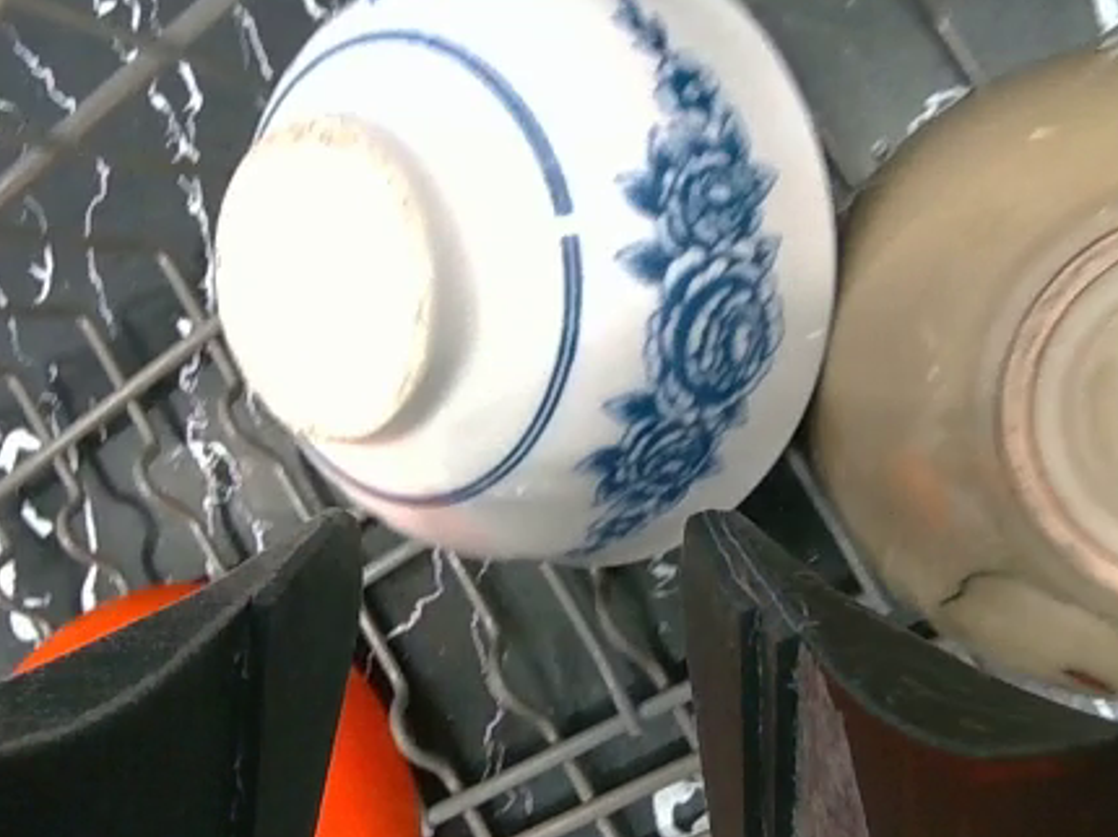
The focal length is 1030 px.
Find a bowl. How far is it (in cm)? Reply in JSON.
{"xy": [526, 227], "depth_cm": 14.3}
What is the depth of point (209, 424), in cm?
25.6
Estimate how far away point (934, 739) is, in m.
0.061
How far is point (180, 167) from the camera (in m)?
0.251
